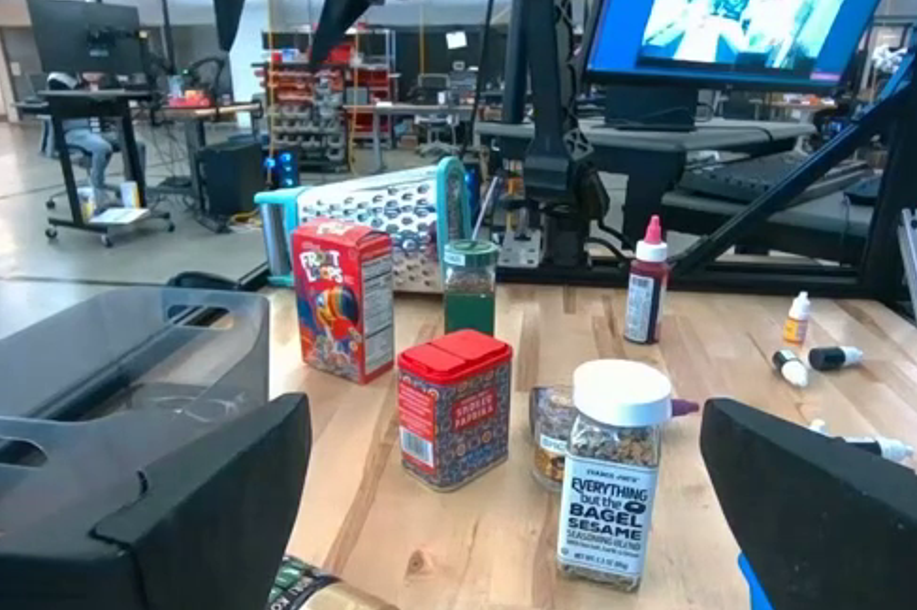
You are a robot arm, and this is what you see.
(1) How far must I translate sideways so my jaws align with the seasoning jar seen at <622, 390>? Report lengths in metres.
Solution: Around 0.072 m right.
(2) Distance between end-effector fingertips and the red box seen at <341, 251>? Report lengths in metres.
Solution: I'd put it at 0.406 m.
(3) Forward gap along the approach axis between gripper tips and the seasoning jar seen at <622, 390>? Report lengths in metres.
Solution: Looks like 0.172 m.
